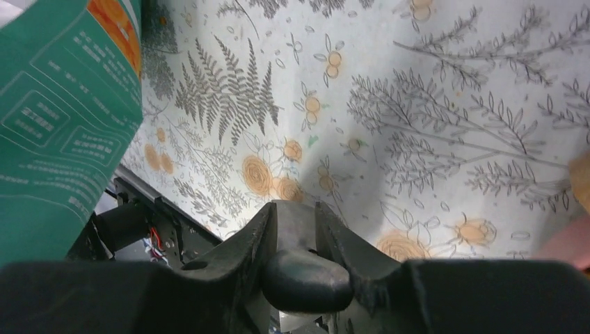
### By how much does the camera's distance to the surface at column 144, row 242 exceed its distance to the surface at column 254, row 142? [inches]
10.7 inches

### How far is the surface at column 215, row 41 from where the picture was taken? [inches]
10.5 inches

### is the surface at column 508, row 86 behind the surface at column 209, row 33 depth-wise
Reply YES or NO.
NO

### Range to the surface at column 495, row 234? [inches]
6.7 inches

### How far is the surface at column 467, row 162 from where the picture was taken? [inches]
6.6 inches

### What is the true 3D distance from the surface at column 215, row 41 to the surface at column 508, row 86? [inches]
8.9 inches

